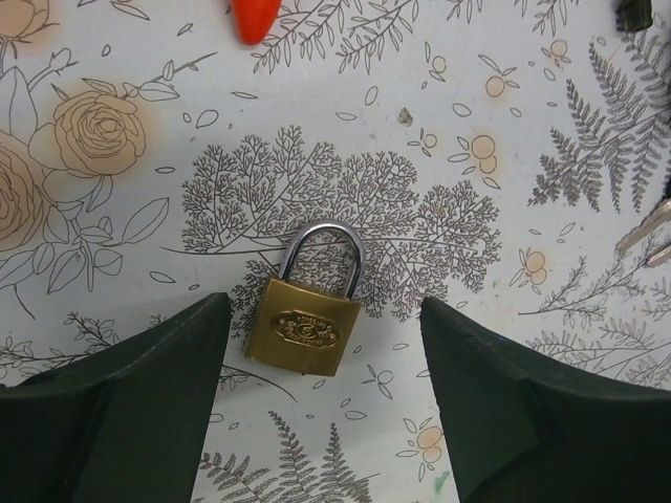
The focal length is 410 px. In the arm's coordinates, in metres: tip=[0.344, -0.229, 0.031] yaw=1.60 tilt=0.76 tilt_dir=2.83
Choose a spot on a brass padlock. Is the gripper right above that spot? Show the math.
Brass padlock: pixel (306, 332)
Spot straight below the gripper: (320, 302)
Error right in the picture ≈ -0.005 m
Error up in the picture ≈ -0.011 m
Picture right, in the arm's axes = (cos(yaw), sin(yaw)) = (cos(1.60), sin(1.60)) = (-0.029, 1.000)
Picture up, in the arm's axes = (-sin(yaw), cos(yaw)) = (-1.000, -0.029)
Move = error right * picture right + error up * picture up = -0.005 * (-0.029, 1.000) + (-0.011) * (-1.000, -0.029) = (0.011, -0.005) m
Target = tip + move = (0.344, -0.229) + (0.011, -0.005) = (0.355, -0.234) m
Distance to move = sqrt(0.011^2 + (-0.005)^2) = 0.012 m
Lined up (within 0.02 m)? 0.012 < 0.02, so yes
